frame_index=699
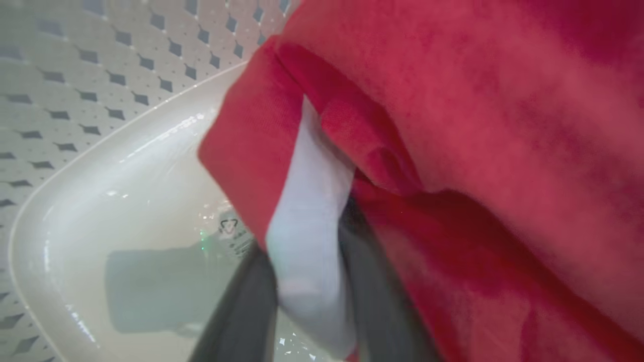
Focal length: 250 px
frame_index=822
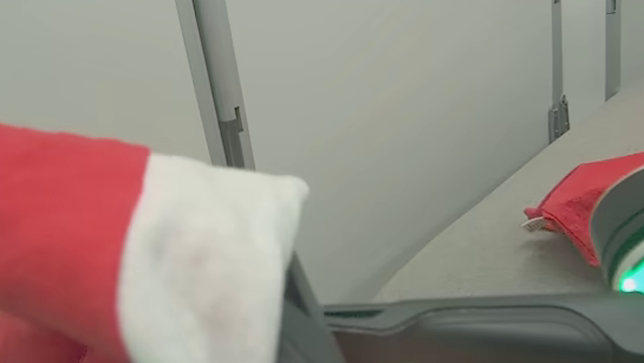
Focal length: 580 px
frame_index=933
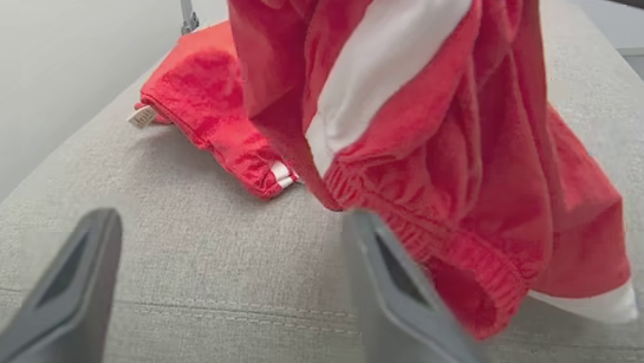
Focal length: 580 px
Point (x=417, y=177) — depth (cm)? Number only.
18.1
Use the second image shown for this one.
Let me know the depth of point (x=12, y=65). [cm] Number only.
52.9
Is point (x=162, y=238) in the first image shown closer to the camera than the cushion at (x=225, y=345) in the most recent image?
yes
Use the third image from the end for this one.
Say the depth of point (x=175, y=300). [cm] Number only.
14.5
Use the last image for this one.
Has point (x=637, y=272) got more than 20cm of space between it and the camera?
yes
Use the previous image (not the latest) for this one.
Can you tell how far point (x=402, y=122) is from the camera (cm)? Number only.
109.1
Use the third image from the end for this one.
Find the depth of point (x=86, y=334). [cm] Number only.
12.5
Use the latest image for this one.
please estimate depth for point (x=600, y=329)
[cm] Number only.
29.9
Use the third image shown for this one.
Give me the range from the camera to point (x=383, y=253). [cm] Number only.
9.1
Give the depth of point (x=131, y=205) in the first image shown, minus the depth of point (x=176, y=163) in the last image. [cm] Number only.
-28.6
